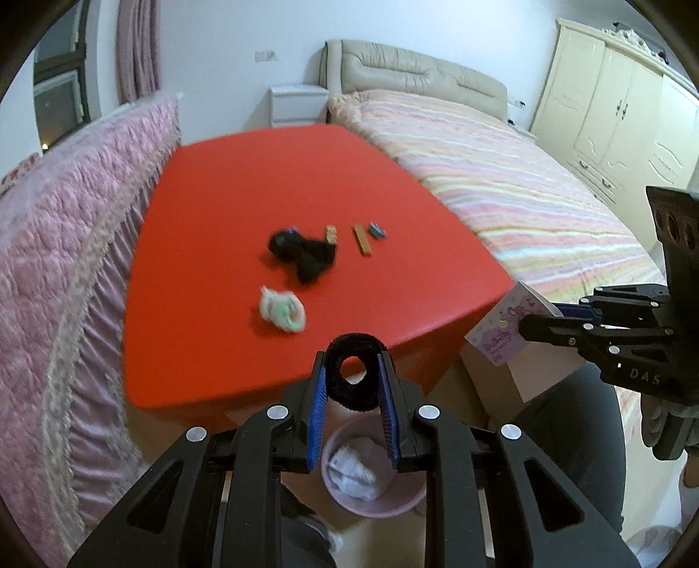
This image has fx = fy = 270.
Along the viewing axis, point <486, 84> lies beyond point <567, 230> by 87 cm.
The camera sees point <289, 226> at a depth of 37 cm.
The depth at point <518, 291> is 15 cm.
Going straight from point <289, 226> to point <265, 436> covers 34 cm.
Measured from the camera, the closer of point <479, 364> and point <296, 427> is point <296, 427>.
Measured from the camera, point <265, 436> is 7 cm away.
